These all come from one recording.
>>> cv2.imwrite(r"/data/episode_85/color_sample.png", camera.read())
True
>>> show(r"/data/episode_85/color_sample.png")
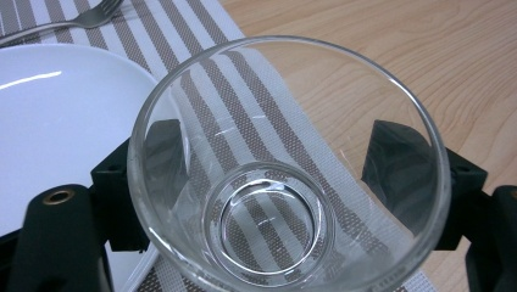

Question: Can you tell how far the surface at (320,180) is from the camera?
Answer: Roughly 6.5 inches.

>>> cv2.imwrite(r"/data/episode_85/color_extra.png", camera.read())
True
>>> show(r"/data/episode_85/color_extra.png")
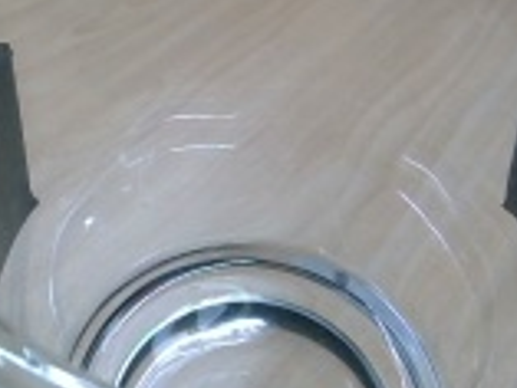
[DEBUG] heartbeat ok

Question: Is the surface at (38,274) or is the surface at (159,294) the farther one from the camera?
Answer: The surface at (159,294).

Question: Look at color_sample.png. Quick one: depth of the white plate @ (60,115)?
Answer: Roughly 7.1 inches.

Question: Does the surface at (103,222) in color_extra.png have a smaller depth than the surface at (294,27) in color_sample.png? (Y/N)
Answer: Y.

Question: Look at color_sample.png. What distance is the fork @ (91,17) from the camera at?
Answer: Roughly 8.8 inches.

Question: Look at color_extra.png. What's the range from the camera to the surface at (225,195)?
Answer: Roughly 6.4 inches.

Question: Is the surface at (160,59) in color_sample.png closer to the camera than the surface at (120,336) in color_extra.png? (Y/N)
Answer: N.

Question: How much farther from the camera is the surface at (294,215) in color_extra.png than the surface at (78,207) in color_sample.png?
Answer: 4.0 inches.

